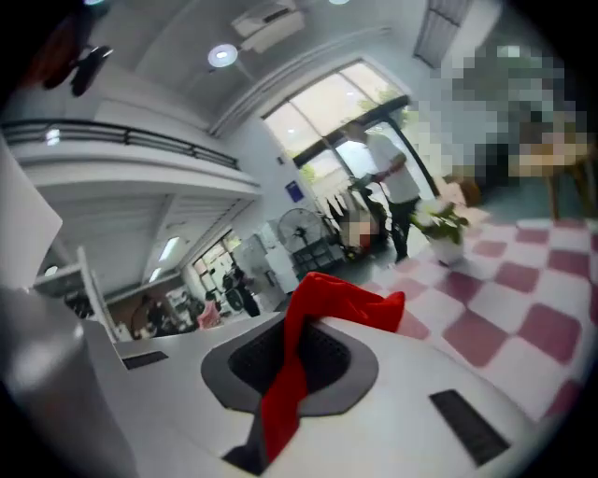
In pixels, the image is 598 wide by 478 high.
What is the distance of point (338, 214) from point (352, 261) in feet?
3.340

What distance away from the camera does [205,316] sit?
11.166 ft

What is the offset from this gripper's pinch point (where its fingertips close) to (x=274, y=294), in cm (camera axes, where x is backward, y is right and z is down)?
(-313.5, -47.6, 116.1)

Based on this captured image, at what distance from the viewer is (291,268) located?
2.905m

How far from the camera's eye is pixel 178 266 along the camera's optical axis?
4628mm

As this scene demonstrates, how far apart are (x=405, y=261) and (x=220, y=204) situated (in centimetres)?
371.1

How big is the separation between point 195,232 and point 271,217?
7.881ft

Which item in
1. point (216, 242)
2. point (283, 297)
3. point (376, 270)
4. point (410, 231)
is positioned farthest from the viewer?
point (216, 242)

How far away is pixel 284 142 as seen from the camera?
3147mm

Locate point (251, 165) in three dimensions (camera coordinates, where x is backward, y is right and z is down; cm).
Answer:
(-329.2, -110.3, -202.5)

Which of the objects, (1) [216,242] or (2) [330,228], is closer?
(2) [330,228]

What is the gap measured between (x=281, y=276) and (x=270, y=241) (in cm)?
82.6

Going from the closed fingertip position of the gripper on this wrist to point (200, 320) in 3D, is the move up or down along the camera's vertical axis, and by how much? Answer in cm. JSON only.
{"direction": "down", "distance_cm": 215.9}

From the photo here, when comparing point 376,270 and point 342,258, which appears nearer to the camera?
point 376,270

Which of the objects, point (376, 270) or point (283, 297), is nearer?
point (376, 270)

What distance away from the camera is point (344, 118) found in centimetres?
259.4

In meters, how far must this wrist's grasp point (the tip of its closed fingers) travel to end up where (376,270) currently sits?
2.197

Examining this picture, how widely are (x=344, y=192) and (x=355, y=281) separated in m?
1.653

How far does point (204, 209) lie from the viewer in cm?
289.1

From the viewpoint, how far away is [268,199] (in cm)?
332.0

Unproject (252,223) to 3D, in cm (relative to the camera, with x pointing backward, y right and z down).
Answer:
(-360.2, -109.7, -53.2)

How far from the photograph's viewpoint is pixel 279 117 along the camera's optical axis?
3038 millimetres

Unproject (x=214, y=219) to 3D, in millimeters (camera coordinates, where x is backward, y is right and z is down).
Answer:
(-3711, -2300, -691)

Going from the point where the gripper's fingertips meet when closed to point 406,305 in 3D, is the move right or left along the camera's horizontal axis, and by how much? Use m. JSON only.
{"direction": "right", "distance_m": 0.221}

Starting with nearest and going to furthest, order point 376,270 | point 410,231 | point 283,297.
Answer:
point 376,270
point 410,231
point 283,297

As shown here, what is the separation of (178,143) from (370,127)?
13.310ft

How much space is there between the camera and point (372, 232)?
2.567 m
